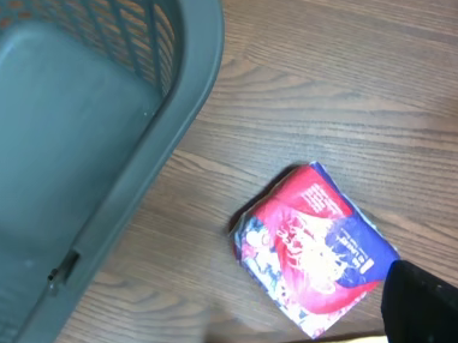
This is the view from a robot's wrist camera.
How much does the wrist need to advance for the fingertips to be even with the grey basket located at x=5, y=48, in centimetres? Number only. 39
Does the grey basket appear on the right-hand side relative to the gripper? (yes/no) No
